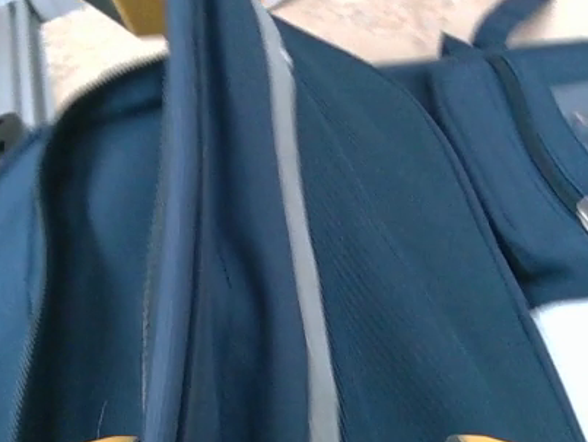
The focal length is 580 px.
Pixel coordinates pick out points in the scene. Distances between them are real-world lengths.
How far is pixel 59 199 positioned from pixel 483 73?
19.9cm

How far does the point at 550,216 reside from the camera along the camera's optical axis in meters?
0.229

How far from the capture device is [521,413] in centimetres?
16.8

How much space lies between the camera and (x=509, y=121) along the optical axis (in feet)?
0.848

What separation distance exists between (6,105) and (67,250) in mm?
424

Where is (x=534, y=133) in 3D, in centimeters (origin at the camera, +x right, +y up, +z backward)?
(10.5, 3.8, -25.2)

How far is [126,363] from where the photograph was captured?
0.578ft

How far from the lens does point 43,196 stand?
0.630 feet

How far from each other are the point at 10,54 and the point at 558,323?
59.1 centimetres

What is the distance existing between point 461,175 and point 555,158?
0.173 feet

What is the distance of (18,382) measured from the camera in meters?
0.160

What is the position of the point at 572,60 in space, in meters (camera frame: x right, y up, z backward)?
(0.140, 0.080, -0.292)

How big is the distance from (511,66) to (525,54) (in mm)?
17

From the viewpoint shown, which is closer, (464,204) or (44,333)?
(44,333)

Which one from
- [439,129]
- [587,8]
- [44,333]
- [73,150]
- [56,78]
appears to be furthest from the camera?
[56,78]

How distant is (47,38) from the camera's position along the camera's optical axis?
60.1cm

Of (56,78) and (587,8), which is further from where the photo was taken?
(56,78)

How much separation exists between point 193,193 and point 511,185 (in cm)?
18.0

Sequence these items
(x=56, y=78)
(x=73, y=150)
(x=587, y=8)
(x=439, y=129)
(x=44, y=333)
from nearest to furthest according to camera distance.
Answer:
1. (x=44, y=333)
2. (x=73, y=150)
3. (x=439, y=129)
4. (x=587, y=8)
5. (x=56, y=78)

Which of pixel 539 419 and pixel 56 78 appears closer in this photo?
pixel 539 419

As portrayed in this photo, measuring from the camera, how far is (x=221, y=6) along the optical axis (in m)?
0.125

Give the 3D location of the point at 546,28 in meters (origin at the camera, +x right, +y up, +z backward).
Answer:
(0.189, 0.144, -0.439)

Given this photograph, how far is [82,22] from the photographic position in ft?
1.974
